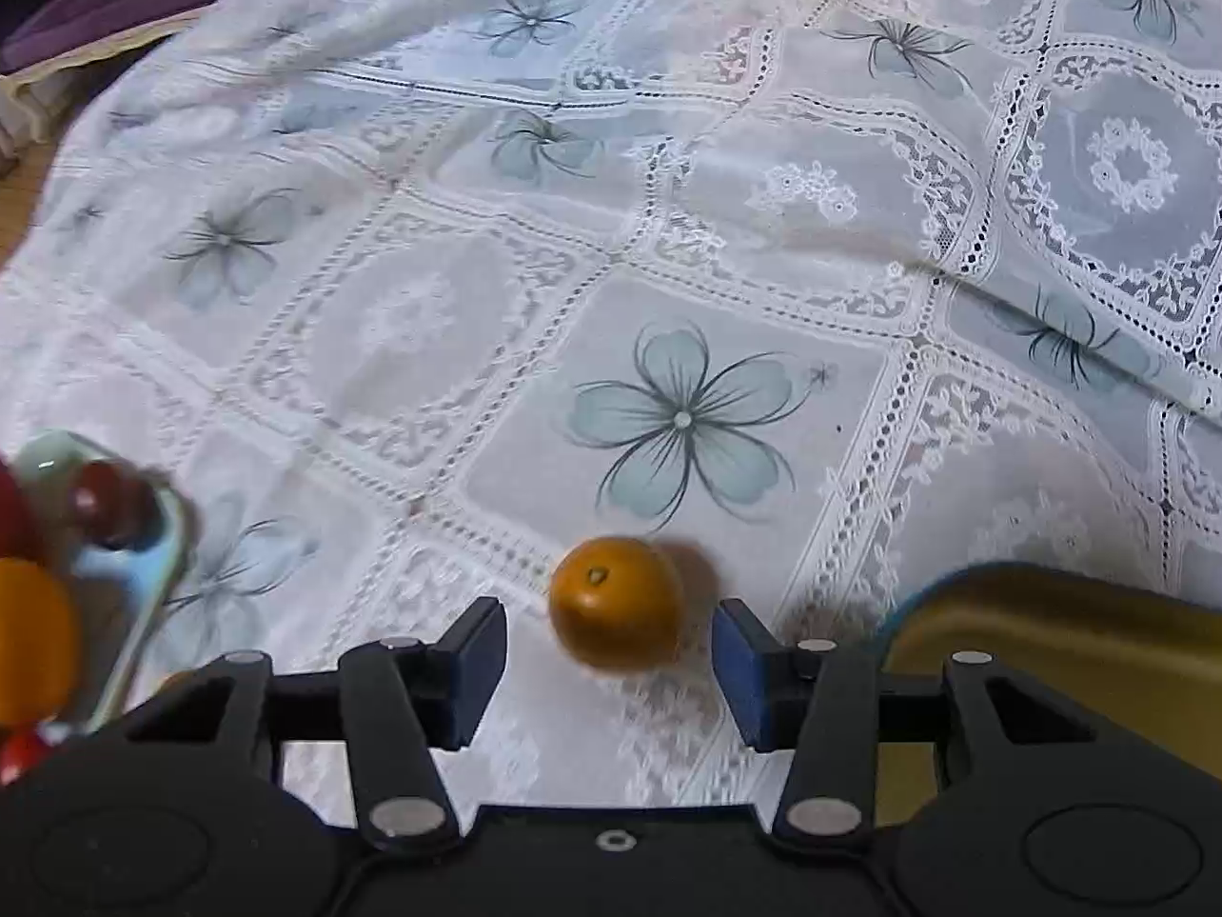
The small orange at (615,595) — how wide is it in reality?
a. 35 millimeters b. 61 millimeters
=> a
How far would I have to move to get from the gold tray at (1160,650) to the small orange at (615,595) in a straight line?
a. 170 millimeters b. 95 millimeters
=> a
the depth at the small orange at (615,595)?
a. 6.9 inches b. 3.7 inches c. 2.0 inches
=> a
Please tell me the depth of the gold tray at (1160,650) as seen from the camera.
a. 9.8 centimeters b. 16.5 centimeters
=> b
